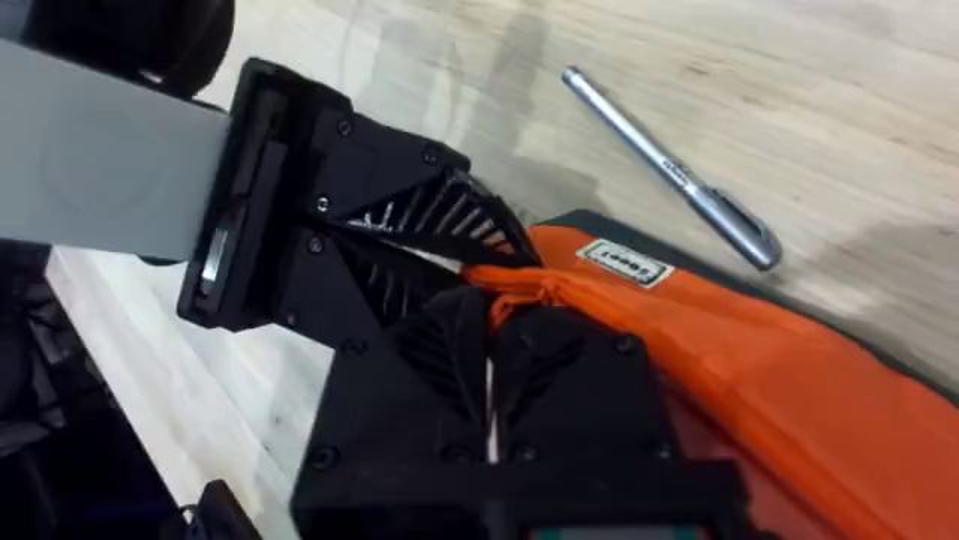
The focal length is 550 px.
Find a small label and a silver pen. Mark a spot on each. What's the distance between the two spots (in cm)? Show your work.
Small label: at (627, 263), depth ~ 23.1 cm
Silver pen: at (737, 225), depth ~ 24.0 cm
Gap across the image ~ 5.4 cm
Depth gap = 24.0 - 23.1 = 0.9 cm
Total distance = sqrt(gap across the image**2 + depth gap**2) = sqrt(5.4**2 + 0.9**2) = 5.5 cm
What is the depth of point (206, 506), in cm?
45.5
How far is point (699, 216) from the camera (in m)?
0.258
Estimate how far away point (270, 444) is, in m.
0.431
